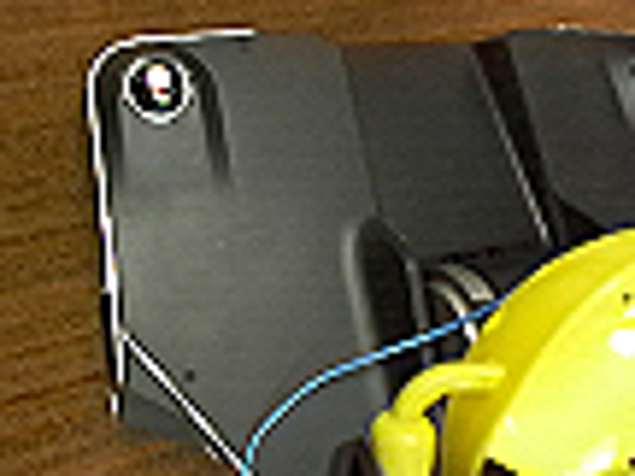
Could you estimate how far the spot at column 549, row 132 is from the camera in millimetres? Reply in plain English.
Depth: 550 millimetres.
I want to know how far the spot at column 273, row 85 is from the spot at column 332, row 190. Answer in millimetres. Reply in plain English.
That's roughly 109 millimetres.
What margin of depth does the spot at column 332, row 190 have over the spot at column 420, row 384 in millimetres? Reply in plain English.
Looks like 327 millimetres.
